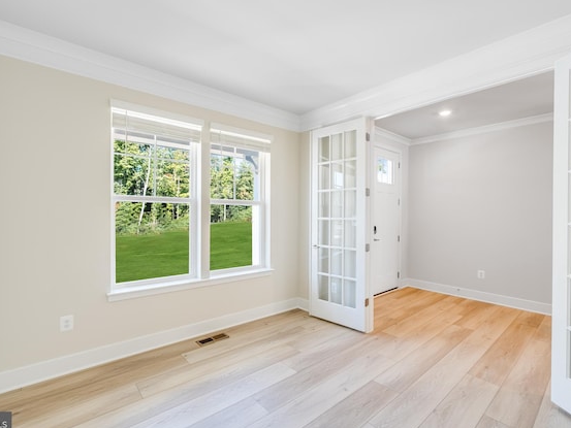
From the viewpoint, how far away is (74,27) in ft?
6.62

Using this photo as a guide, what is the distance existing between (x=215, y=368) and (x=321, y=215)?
2124 mm

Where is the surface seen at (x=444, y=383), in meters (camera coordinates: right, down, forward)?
(1.22, 1.30, 2.32)

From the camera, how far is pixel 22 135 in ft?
6.82

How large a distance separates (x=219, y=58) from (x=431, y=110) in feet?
8.82

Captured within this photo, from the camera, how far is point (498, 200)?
4406 millimetres

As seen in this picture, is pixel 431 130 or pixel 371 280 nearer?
pixel 371 280

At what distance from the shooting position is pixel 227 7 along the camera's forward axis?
73.8 inches

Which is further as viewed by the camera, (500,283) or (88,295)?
(500,283)

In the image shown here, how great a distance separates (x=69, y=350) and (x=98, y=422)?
31.9 inches

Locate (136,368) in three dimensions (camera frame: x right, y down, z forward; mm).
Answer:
(-1234, 1283, 2365)

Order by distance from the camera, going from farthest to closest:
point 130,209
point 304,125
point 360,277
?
point 304,125
point 360,277
point 130,209

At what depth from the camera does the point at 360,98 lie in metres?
3.29

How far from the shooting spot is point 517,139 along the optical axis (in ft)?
13.8

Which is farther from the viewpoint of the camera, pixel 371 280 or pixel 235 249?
pixel 235 249

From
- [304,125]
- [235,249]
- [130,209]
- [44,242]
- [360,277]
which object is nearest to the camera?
[44,242]

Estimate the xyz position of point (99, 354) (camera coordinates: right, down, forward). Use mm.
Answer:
(-1580, 1192, 2408)

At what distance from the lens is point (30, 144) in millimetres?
2113

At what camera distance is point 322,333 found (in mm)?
3220

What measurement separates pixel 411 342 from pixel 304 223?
1843mm

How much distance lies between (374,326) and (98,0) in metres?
3.82

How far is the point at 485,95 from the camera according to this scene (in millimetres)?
3299

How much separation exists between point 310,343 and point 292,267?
48.0 inches
